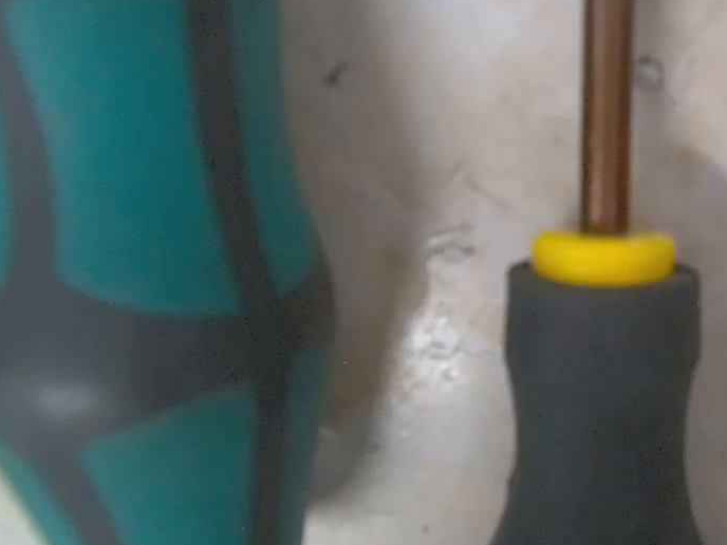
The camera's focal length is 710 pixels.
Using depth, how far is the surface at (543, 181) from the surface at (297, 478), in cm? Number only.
3.6
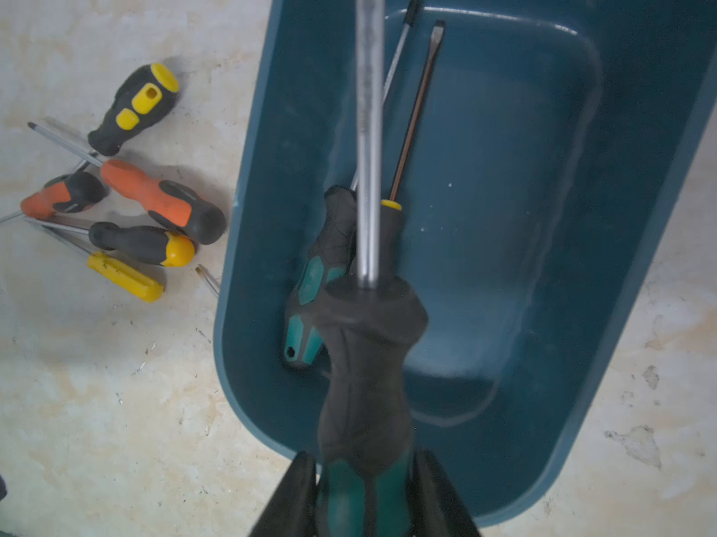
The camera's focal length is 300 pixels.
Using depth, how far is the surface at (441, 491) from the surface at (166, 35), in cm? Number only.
30.4
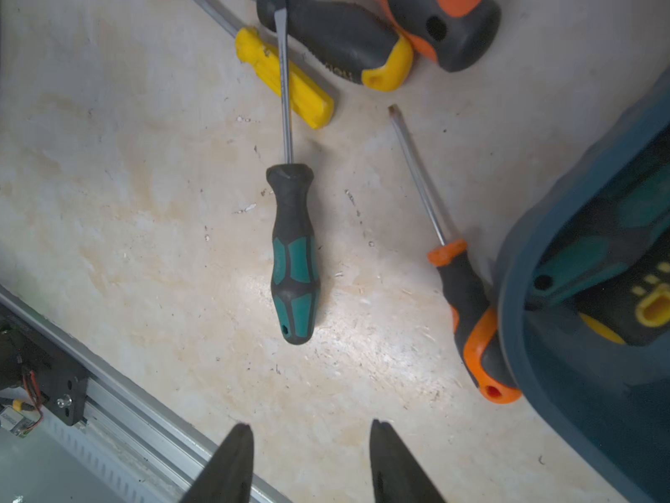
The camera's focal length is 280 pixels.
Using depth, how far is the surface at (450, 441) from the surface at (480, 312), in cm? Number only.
8.9
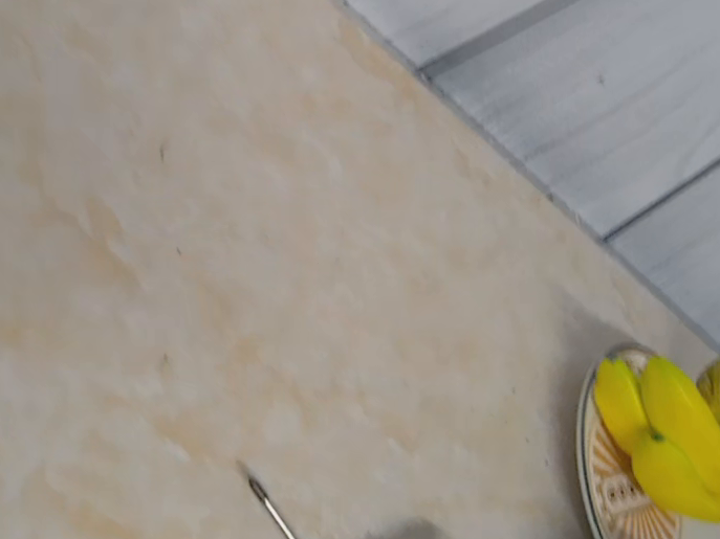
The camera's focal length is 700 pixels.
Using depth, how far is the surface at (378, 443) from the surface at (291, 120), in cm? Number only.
18.7
